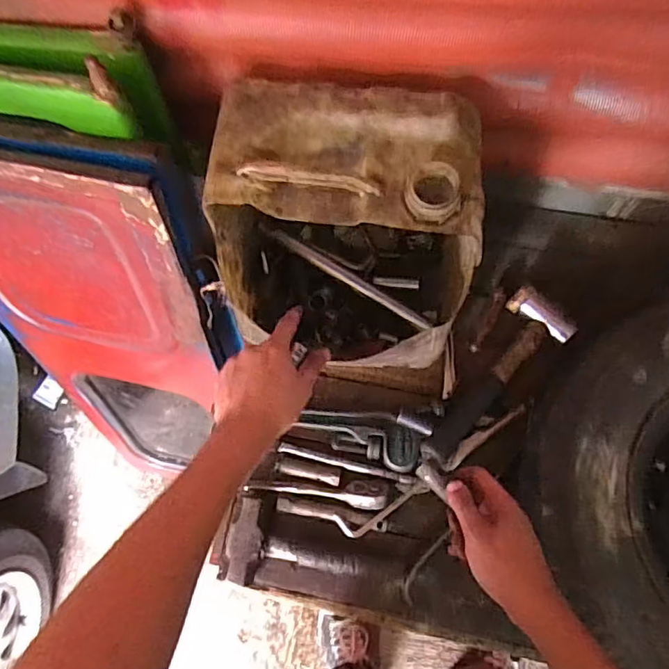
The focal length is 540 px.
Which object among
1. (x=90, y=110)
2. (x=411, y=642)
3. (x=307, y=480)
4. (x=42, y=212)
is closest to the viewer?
(x=90, y=110)

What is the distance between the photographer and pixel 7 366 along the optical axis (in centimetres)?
122.3

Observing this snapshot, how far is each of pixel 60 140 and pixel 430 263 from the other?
19.60 inches

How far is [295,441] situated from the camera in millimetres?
744

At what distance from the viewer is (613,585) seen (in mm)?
566

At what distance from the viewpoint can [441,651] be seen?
124.3 centimetres

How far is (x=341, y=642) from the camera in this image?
121.1 cm

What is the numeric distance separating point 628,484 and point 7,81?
0.762 meters

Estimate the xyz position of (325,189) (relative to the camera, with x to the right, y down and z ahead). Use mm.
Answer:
(-10, -150, 561)

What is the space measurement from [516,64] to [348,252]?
0.320 metres

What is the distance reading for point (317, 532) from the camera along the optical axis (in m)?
0.711

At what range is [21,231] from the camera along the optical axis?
632 millimetres

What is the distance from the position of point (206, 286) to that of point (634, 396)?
1.689ft

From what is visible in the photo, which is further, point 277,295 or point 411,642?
point 411,642

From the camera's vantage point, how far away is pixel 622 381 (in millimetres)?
623

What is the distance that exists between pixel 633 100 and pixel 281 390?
479 mm

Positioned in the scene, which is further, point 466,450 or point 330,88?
point 466,450

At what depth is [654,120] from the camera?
1.948ft

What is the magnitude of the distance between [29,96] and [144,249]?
0.577ft

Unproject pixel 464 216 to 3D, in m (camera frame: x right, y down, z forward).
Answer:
(0.129, -0.117, 0.540)

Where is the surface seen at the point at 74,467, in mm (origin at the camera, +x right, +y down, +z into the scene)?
(-712, 365, 1490)

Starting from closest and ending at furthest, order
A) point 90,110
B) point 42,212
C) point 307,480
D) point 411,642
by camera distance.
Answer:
point 90,110 → point 42,212 → point 307,480 → point 411,642

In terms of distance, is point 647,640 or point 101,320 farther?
point 101,320
